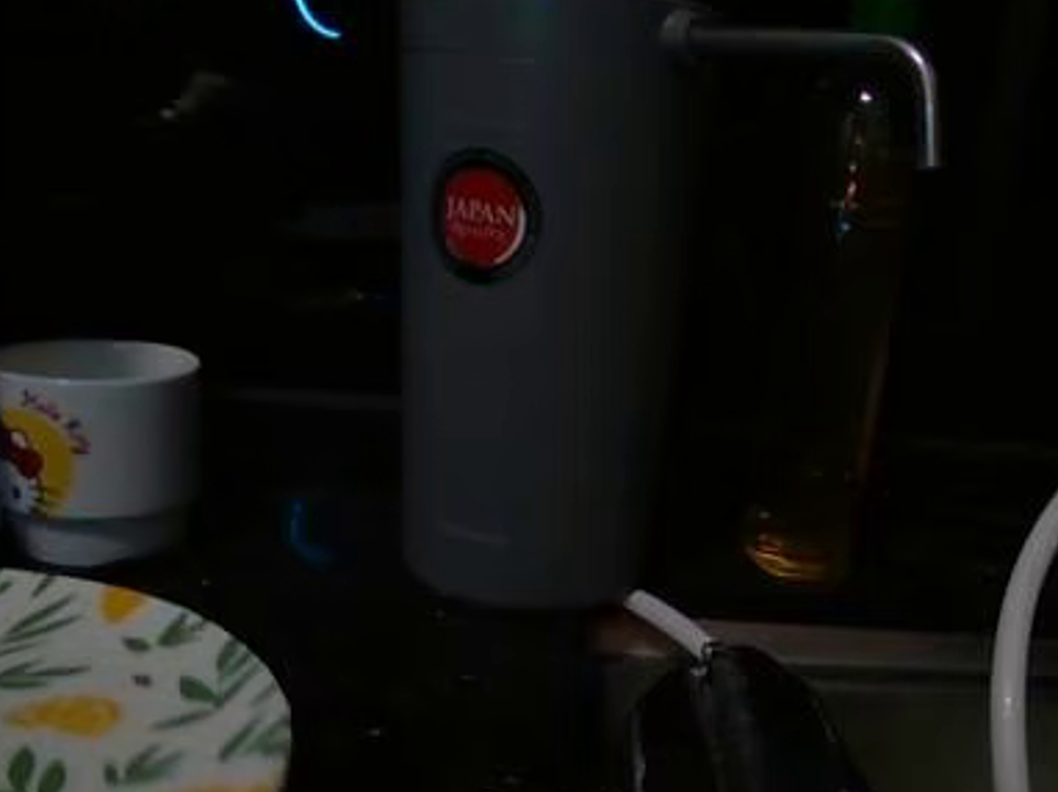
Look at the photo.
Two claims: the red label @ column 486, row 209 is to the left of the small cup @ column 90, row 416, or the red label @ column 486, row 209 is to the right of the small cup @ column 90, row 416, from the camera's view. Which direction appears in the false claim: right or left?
left
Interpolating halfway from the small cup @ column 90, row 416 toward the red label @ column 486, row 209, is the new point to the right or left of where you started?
right
